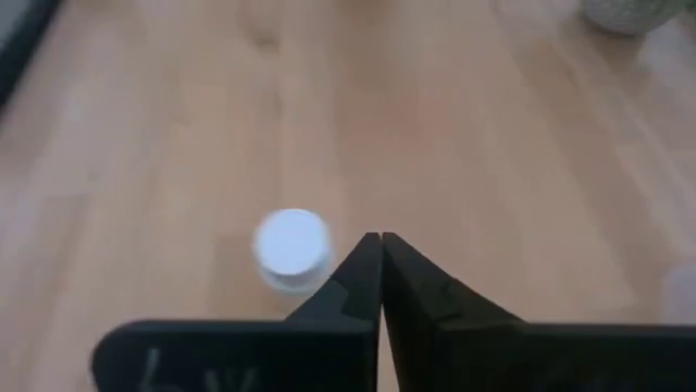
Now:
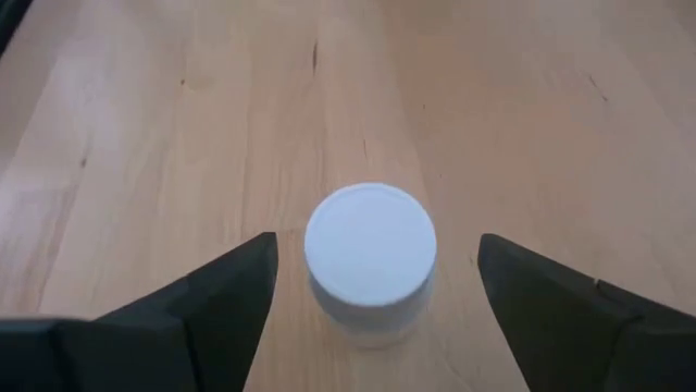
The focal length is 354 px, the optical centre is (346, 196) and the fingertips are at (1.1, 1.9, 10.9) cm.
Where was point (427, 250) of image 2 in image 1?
[318, 248]
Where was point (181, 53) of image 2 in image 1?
[170, 94]
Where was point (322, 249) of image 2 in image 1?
[268, 246]
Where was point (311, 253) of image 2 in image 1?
[260, 246]
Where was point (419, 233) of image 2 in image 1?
[313, 240]
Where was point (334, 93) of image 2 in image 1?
[289, 132]
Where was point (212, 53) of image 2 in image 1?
[195, 95]
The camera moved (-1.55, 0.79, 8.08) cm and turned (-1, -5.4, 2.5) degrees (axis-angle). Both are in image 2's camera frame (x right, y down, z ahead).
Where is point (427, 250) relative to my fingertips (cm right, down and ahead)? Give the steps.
In image 1: (318, 248)
Lens distortion: small
With the camera's turn undone = (318, 248) rotated by (1, 5.4, -2.5) degrees = (354, 242)
Shift in x = 354 − 427 = -73 px
Pixels from centre = 354 − 346 = 8 px
Depth = (focal length × move right − pixels from centre × move ahead) / shift = (354 × (-1.55) − 8 × 8.08) / (-73) = (-548.7 − 64.64) / (-73) = -613.34 / (-73) = 8.4 cm
Right of the camera = (x − centre x) × depth / focal length = (427 − 346) × 8.4 / 354 = 1.9 cm
Down from the camera = (y − centre y) × depth / focal length = (250 − 196) × 8.4 / 354 = 1.3 cm
Offset = (right, down, depth) − fingertips = (1.9, 1.3, 8.4) − (1.1, 1.9, 10.9) = (0.8, -0.6, -2.5) cm
Is that point where the fingertips would close? maybe
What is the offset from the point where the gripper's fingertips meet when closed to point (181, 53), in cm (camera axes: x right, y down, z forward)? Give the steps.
In image 1: (170, 94)
Lens distortion: small
With the camera's turn undone = (170, 94) rotated by (1, 5.4, -2.5) degrees = (205, 98)
Shift in y = 98 − 53 = 45 px
Pixels from centre = 98 − 196 = -98 px
Depth = (focal length × move down − pixels from centre × move ahead) / shift = (354 × 0.79 − (-98) × 8.08) / 45 = (279.66 − (-791.84)) / 45 = 1071.5 / 45 = 23.8 cm
Right of the camera = (x − centre x) × depth / focal length = (181 − 346) × 23.8 / 354 = -11.1 cm
Down from the camera = (y − centre y) × depth / focal length = (53 − 196) × 23.8 / 354 = -9.6 cm
Offset = (right, down, depth) − fingertips = (-11.1, -9.6, 23.8) − (1.1, 1.9, 10.9) = (-12.2, -11.5, 12.9) cm
Is that point where the fingertips would close? no
